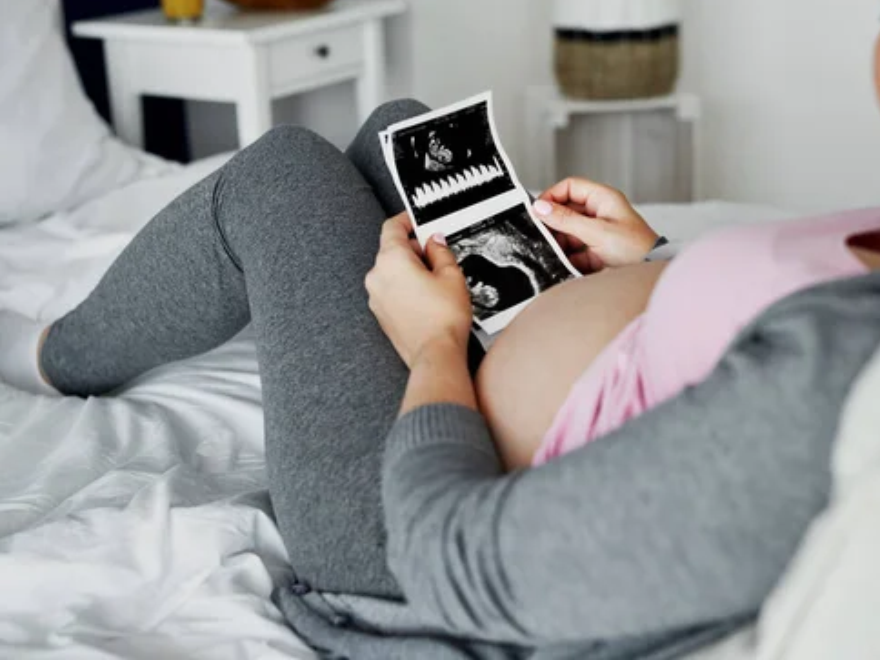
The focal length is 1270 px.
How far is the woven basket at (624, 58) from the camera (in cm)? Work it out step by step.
Edges: (553, 66), (679, 62)
True span ≈ 28.3 cm
Apparent span = √((679 − 553)² + (66 − 62)²) = 126 px
Distance = focal length × true span ÷ apparent span = 1270 × 28.3 ÷ 126 = 285.2 cm
